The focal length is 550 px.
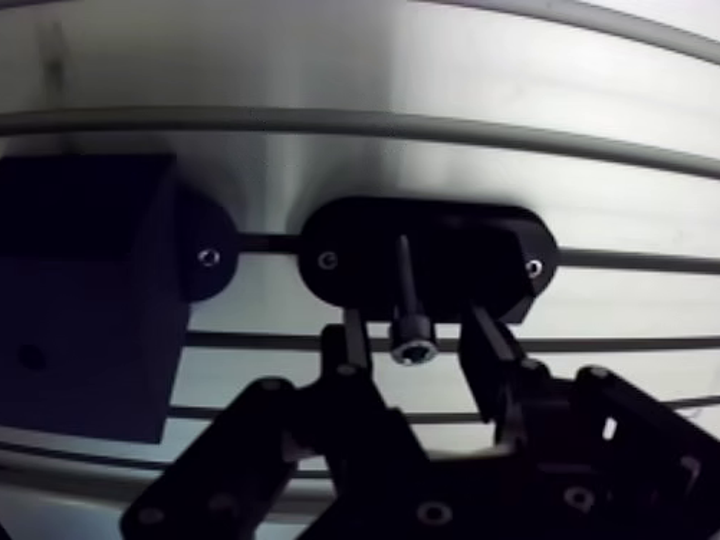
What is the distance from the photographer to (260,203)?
7.93 inches

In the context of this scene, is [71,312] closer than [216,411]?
Yes

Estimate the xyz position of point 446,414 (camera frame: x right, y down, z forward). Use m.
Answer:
(0.046, 0.075, 0.281)

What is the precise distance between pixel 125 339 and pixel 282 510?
0.203m

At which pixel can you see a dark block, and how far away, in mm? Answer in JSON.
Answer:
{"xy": [58, 287], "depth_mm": 132}

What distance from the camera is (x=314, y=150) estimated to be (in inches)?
7.57

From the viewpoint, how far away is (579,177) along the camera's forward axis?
8.08 inches

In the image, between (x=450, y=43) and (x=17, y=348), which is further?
(x=450, y=43)

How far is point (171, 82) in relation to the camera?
0.564 feet

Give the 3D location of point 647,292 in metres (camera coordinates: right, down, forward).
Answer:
(0.140, 0.010, 0.242)

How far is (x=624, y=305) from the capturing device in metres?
0.245

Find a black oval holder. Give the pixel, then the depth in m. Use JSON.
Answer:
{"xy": [489, 256], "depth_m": 0.202}

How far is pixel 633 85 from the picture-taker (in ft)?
0.605

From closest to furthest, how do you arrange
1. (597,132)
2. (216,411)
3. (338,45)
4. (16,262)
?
(16,262)
(338,45)
(597,132)
(216,411)

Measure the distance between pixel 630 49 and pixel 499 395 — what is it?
0.137 metres

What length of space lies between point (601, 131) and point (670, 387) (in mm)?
175

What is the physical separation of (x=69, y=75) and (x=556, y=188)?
18.7 centimetres

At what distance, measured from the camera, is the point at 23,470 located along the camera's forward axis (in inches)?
11.29

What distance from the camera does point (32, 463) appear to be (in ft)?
0.927
